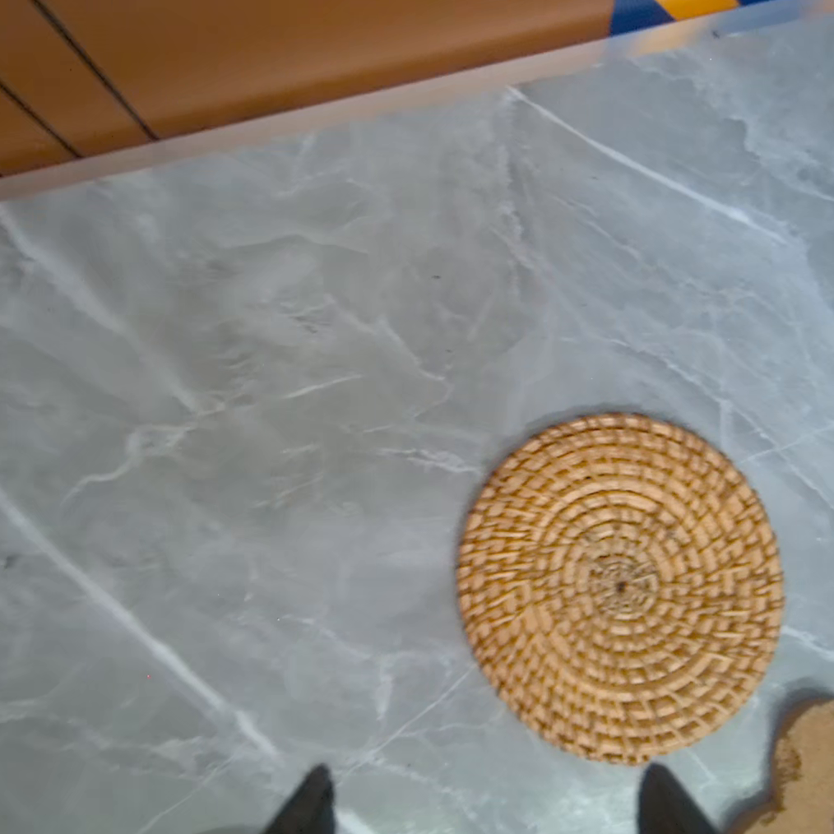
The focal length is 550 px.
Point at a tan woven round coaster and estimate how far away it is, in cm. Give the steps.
Location: (619, 566)
Endpoints: (487, 674), (755, 496)
Apparent size = √((755 − 487)² + (674 − 496)²) = 322 px
Physical size ≈ 10.5 cm
Distance from the camera = focal length × physical size ÷ apparent size = 550 × 10.5 ÷ 322 = 17.9 cm
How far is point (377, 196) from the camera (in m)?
0.212
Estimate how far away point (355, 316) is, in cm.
20.7
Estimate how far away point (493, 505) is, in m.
0.190
